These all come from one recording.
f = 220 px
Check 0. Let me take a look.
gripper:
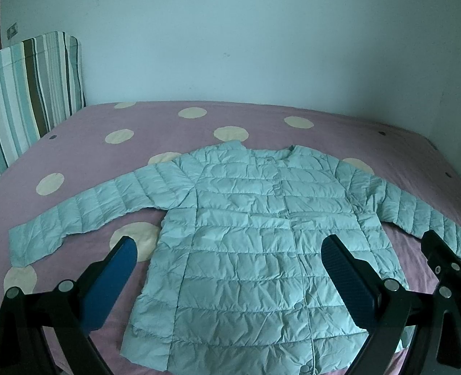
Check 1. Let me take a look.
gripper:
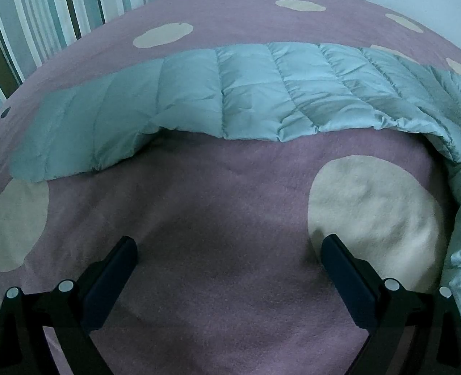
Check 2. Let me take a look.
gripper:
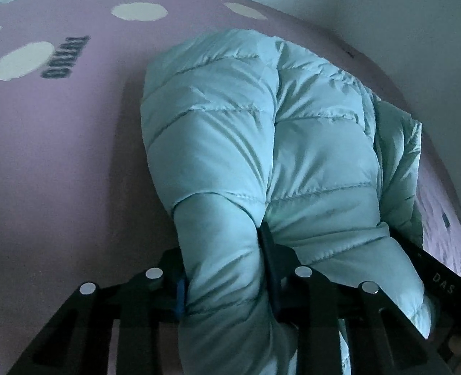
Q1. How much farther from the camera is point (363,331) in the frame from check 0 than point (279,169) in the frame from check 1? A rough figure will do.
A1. 9 cm

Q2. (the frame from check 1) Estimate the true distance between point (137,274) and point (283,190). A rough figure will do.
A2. 9 cm

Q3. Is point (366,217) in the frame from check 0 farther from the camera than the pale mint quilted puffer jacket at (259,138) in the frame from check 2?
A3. yes

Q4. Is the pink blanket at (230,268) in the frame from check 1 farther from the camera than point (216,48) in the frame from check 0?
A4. no

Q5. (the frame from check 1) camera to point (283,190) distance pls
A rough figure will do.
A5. 13 cm

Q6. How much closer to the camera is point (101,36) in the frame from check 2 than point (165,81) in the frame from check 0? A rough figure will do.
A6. 66 cm

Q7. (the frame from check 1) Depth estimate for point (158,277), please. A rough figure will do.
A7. 10 cm

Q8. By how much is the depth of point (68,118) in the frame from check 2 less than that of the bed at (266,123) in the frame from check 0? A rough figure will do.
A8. 60 cm

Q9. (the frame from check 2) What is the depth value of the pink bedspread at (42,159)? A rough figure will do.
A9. 13 cm

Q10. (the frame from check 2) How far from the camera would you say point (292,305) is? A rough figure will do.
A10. 6 cm

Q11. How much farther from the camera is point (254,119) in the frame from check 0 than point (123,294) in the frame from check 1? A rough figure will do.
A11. 67 cm

